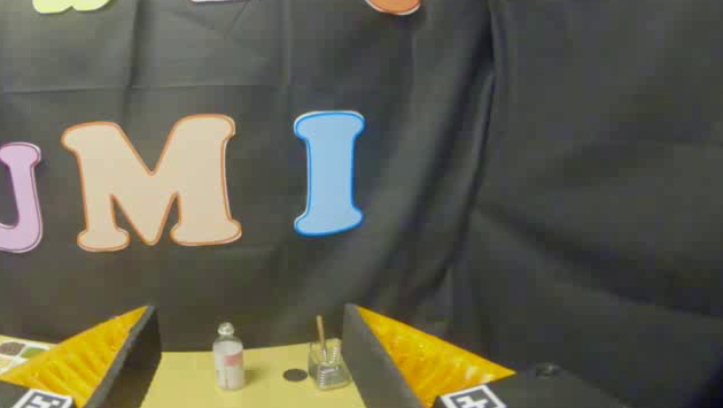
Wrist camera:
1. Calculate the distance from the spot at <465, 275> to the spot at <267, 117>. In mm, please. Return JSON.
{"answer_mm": 770}
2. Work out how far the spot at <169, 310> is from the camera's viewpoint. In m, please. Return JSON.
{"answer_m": 0.766}
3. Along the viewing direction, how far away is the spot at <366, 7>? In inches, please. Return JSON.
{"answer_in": 32.6}
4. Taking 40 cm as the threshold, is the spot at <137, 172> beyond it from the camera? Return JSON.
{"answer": true}
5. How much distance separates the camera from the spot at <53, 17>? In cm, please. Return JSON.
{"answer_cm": 51.0}
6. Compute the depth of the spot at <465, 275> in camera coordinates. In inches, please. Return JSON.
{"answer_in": 43.0}
